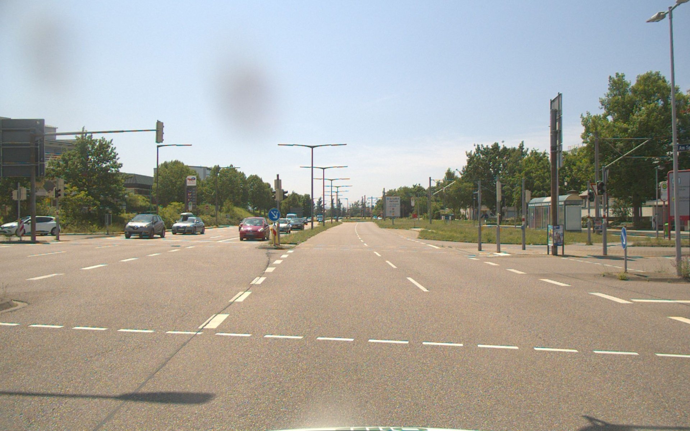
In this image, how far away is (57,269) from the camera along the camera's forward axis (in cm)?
1668

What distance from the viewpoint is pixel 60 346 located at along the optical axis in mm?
6882

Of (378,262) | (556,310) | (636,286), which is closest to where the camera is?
(556,310)

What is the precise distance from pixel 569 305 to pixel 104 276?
1109 cm

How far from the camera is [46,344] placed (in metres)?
6.95

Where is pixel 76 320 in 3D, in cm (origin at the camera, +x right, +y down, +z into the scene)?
(-403, 153, 854)

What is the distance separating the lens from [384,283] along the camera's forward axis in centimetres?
1406

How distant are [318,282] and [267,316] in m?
5.16

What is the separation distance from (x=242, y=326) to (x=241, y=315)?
957 mm

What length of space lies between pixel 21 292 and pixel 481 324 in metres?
8.86

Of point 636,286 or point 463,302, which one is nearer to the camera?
point 463,302

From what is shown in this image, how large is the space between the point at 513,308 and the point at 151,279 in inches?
346

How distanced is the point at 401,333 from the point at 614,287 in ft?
25.7

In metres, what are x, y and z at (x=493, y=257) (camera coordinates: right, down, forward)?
(5.83, 1.78, 23.64)

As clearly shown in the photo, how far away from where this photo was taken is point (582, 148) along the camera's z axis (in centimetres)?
6215

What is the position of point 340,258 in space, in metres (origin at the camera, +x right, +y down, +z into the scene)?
(-0.39, 1.69, 22.16)

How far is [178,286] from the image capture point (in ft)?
42.3

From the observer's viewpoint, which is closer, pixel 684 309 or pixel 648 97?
pixel 684 309

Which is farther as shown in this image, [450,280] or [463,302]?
[450,280]

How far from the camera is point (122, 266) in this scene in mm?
17636

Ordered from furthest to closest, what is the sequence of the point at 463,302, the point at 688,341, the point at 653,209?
the point at 653,209
the point at 463,302
the point at 688,341

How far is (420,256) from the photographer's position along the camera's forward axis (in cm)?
2426

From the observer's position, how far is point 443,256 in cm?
2408
